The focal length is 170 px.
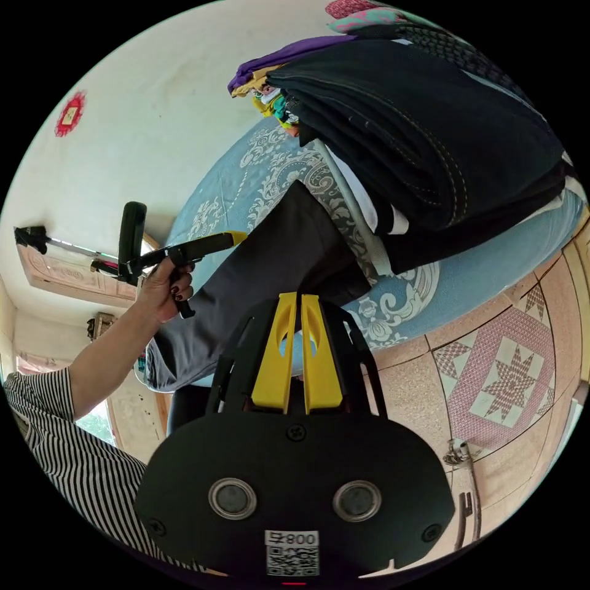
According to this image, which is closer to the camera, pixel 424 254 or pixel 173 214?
pixel 424 254

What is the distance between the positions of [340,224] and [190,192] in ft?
4.01

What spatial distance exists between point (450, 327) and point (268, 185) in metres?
0.99

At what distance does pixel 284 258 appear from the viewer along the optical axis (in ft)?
1.07

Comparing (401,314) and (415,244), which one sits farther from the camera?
(401,314)

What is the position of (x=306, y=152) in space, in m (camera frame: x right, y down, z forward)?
(0.024, -0.410, 0.378)

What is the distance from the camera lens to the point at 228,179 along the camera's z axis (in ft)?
2.04

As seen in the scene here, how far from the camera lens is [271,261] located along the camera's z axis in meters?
0.34

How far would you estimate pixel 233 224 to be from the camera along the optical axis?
1.659 ft

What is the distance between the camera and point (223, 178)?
0.66 metres

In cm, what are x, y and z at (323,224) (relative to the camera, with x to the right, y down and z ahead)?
(4.4, -12.8, 27.5)

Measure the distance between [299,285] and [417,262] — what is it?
0.622ft

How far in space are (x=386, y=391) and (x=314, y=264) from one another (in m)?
0.88

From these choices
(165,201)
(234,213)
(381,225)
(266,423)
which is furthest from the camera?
(165,201)

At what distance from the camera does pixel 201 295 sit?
1.644 feet

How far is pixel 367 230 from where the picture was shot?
0.22 meters

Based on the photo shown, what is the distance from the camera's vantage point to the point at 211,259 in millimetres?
540

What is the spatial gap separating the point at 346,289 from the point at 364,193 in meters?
0.14

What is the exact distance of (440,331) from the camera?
0.68 meters

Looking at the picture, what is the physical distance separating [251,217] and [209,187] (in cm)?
58.9

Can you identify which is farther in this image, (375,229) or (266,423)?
(375,229)

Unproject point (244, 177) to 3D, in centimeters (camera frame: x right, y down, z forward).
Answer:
(-19.9, -45.8, 53.7)

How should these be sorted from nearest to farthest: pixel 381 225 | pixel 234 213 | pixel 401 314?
pixel 381 225, pixel 401 314, pixel 234 213
